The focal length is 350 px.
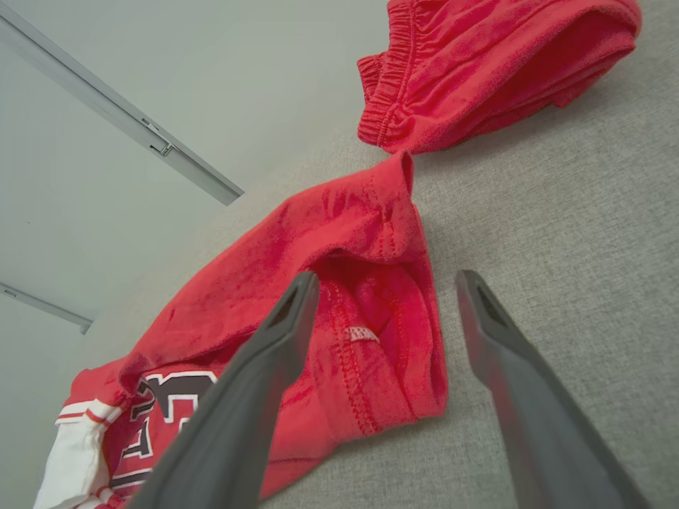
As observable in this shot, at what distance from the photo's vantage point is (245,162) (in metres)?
0.75

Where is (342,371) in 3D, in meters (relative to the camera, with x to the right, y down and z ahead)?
(0.002, 0.044, 0.133)

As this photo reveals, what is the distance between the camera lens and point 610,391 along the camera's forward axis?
93mm

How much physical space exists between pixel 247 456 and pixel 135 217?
0.93m

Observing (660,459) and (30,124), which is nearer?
(660,459)

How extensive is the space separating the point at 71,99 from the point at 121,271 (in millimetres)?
510

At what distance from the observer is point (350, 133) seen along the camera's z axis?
11.96 inches

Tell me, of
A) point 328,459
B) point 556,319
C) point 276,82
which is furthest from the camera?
point 276,82

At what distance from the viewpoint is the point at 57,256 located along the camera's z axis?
987 millimetres

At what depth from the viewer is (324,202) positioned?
0.480 ft

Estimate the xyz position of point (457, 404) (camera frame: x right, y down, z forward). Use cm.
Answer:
(4.3, 5.5, 12.3)

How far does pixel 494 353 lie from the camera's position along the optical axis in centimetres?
7.3

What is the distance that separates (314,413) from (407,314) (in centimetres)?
5.5

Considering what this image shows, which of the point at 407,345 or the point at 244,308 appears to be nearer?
the point at 407,345

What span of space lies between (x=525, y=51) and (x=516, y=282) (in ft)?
0.30

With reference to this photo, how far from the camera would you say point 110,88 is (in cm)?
64.2

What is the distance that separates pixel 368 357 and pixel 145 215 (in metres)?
0.87

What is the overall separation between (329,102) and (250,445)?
25.10 inches

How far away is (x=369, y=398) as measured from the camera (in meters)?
0.13

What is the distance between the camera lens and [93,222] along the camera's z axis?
885 mm

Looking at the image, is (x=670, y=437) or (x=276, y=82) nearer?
(x=670, y=437)

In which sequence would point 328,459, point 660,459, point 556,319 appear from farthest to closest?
point 328,459, point 556,319, point 660,459

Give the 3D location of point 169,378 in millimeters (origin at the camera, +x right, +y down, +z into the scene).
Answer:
(-99, 73, 214)
